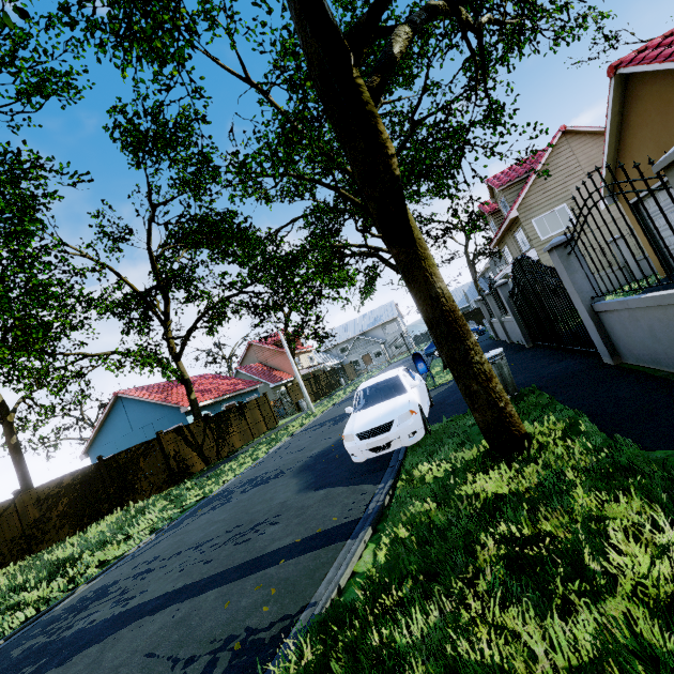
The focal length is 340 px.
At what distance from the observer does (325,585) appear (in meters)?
3.62

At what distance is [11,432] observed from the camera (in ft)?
53.8

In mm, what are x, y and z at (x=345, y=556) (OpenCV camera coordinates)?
(91, 2573, 4011)

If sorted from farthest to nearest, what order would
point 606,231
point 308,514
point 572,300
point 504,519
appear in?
point 606,231
point 572,300
point 308,514
point 504,519

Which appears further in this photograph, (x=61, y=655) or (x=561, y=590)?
(x=61, y=655)

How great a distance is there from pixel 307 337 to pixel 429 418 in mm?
11346

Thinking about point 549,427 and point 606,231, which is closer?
point 549,427

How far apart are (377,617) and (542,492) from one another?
194 cm

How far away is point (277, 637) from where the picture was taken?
3.15m

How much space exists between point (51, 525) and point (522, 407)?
58.3ft

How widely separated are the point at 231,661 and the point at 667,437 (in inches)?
185

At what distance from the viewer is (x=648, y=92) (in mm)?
8363

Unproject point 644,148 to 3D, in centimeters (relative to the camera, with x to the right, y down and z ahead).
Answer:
(829, -509, 925)

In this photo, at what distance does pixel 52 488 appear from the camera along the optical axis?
46.0 ft

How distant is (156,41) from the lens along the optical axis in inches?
228

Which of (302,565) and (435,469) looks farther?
(435,469)

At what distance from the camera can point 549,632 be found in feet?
6.24

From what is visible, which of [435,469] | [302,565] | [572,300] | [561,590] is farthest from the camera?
[572,300]

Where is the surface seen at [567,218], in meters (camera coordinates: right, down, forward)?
(13.64, -6.99, 20.30)

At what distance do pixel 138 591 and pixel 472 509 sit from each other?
5684 millimetres

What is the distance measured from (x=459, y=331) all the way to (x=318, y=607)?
3.27 meters

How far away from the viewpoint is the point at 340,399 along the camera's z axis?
25.6m

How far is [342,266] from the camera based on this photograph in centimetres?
1512
